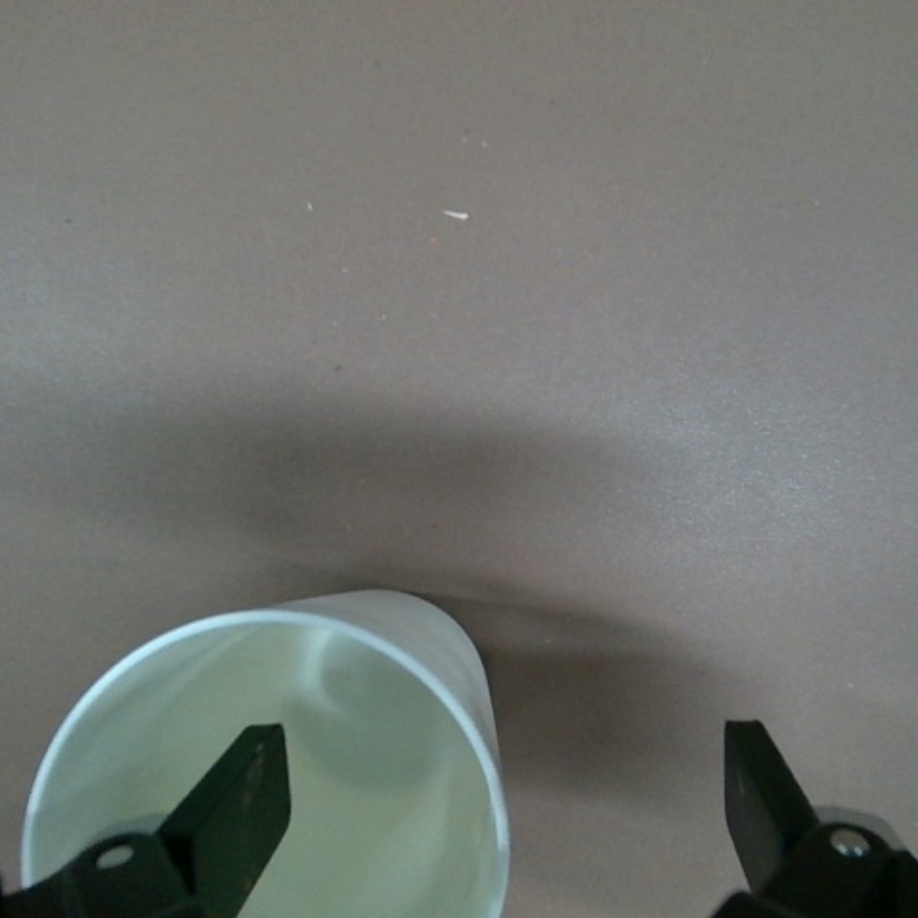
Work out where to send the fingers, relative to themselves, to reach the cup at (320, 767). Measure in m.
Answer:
Left: 0.050 m / down: 0.024 m / forward: 0.027 m.
